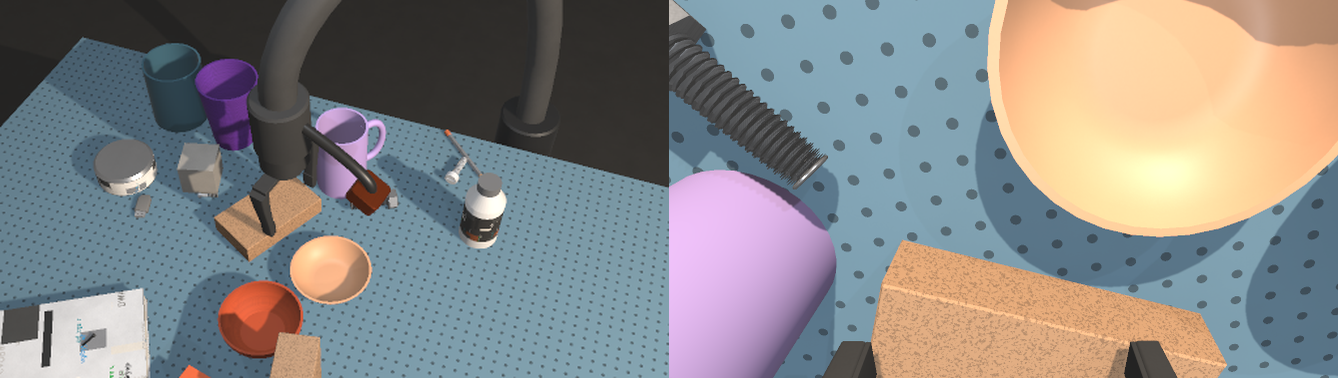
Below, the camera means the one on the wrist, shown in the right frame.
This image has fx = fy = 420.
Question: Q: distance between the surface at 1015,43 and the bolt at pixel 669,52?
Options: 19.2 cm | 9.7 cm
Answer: 9.7 cm

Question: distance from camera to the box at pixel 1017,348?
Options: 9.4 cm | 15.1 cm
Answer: 15.1 cm

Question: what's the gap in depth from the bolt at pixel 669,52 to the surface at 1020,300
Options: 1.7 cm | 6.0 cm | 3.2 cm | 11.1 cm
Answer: 3.2 cm

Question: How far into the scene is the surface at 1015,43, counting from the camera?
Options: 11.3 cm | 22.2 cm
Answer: 11.3 cm

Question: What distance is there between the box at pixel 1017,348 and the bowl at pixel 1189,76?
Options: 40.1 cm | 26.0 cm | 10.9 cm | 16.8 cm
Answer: 10.9 cm

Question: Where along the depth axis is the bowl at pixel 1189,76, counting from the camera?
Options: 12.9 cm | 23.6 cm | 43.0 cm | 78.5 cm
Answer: 12.9 cm

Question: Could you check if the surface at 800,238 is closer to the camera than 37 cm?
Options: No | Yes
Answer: Yes

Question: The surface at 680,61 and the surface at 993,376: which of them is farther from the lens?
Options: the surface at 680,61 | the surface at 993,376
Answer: the surface at 993,376

